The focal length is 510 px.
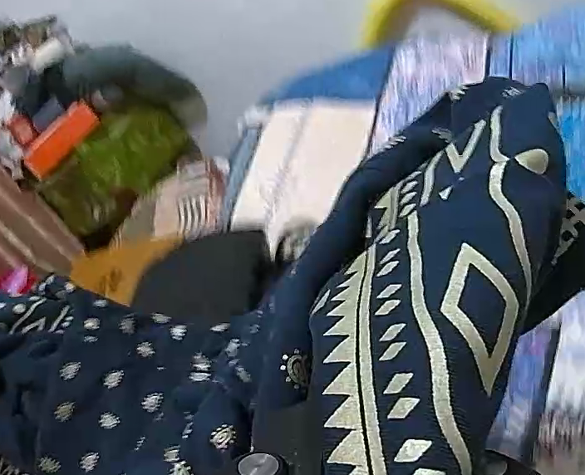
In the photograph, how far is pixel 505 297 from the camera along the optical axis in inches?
3.47

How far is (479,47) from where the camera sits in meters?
0.63

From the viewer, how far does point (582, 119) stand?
51.1 centimetres

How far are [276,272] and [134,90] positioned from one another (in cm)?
130.1

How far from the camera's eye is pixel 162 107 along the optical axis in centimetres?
184.8

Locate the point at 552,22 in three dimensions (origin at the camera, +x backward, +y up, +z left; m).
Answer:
(-0.584, 0.295, -0.341)

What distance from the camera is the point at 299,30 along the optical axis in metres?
1.50

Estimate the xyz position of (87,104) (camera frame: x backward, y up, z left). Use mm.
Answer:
(-1537, 426, 674)

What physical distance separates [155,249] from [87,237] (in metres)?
1.06

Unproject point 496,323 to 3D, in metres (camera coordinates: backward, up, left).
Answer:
(-0.086, -0.016, -0.036)

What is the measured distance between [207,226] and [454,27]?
868 millimetres

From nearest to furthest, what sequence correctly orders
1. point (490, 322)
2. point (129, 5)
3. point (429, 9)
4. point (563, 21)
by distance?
point (490, 322) < point (563, 21) < point (429, 9) < point (129, 5)

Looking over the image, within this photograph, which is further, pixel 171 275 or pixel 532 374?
pixel 171 275

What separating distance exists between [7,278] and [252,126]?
3.014 feet

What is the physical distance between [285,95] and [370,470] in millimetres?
766

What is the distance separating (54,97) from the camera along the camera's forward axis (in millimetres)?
1471

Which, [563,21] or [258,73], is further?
[258,73]

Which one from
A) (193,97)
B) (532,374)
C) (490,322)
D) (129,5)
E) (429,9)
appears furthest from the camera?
(193,97)

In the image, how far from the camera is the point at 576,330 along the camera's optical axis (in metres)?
0.36

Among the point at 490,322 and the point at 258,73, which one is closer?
the point at 490,322

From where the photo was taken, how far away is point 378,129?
0.69 m

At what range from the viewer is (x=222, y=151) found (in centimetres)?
199.2

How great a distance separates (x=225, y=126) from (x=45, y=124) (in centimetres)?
68.0
